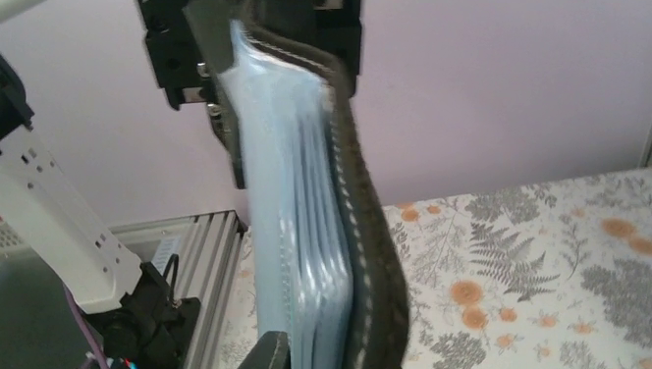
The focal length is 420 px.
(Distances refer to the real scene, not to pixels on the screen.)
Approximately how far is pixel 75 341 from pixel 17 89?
40.4 centimetres

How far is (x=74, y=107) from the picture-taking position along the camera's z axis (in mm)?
675

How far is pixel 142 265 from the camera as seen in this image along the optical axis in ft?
1.544

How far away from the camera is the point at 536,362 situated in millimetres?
453

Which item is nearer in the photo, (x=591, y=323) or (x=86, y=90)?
(x=591, y=323)

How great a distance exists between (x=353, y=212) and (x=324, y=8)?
0.512 feet

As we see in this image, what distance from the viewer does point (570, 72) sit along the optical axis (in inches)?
24.82

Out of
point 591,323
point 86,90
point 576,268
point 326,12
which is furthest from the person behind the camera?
point 86,90

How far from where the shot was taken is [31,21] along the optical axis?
598 mm

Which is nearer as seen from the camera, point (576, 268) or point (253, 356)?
point (253, 356)

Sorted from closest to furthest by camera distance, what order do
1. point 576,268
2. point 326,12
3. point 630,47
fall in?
point 326,12, point 576,268, point 630,47

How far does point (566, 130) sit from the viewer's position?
2.244 ft

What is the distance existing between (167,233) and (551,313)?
2.062 feet

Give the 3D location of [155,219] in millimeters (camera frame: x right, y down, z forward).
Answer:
(-332, 68, 808)

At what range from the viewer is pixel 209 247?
71.6 centimetres

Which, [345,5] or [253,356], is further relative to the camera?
[345,5]

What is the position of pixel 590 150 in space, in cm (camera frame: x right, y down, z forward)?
(43.6, -5.5, 70.3)

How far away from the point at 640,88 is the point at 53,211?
0.786 metres

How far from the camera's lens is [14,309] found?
678 mm

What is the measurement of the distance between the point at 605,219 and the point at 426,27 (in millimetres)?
371

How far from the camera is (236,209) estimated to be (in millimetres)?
792

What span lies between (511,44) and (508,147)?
6.74 inches

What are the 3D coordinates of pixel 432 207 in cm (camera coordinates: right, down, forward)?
(17.3, 3.8, 69.2)
